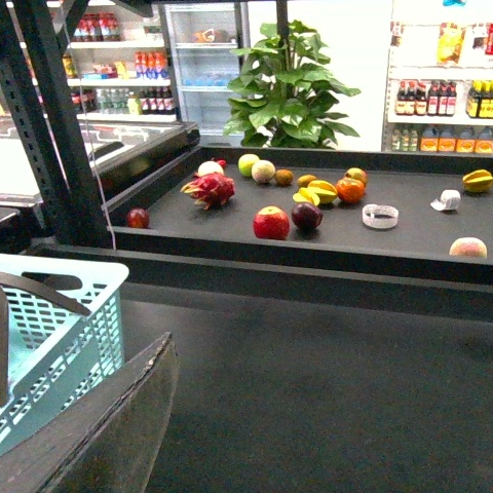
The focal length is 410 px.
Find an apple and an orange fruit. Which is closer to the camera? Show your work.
Apple: pixel (271, 223), depth ~ 106.6 cm
Orange fruit: pixel (350, 189), depth ~ 126.8 cm
Depths: 106.6 < 126.8
Answer: apple
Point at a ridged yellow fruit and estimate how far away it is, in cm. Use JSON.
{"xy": [479, 182], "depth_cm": 130.2}
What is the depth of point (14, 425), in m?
0.420
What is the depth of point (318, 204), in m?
1.271
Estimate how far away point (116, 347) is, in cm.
60.1
